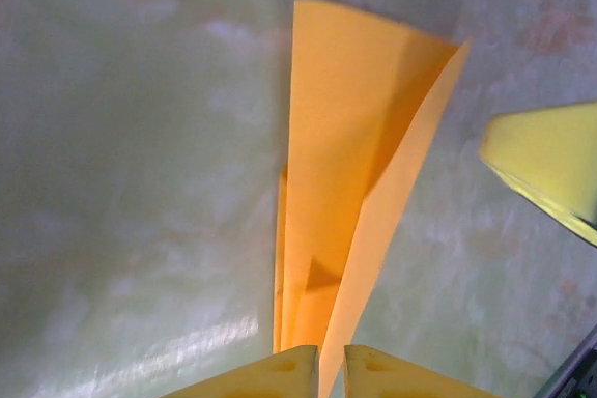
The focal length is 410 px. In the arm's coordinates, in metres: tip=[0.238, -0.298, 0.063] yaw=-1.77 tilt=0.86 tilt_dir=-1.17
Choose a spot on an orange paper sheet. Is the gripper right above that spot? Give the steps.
Orange paper sheet: at (373, 80)
Going straight down, the gripper lands at: (222, 294)
Error right in the picture ≈ 0.066 m
Error up in the picture ≈ 0.080 m
Picture right, in the arm's axes = (cos(yaw), sin(yaw)) = (cos(-1.77), sin(-1.77)) = (-0.198, -0.980)
Picture up, in the arm's axes = (-sin(yaw), cos(yaw)) = (0.980, -0.198)
Move = error right × picture right + error up × picture up = 0.066 × (-0.198, -0.980) + 0.080 × (0.980, -0.198) = (0.065, -0.081) m
New position = tip + move = (0.238, -0.298) + (0.065, -0.081) = (0.303, -0.379) m
Length of the move = √(0.065² + (-0.081)²) = 0.104 m
Lined up (within 0.02 m)? 0.104 ≥ 0.02, so no
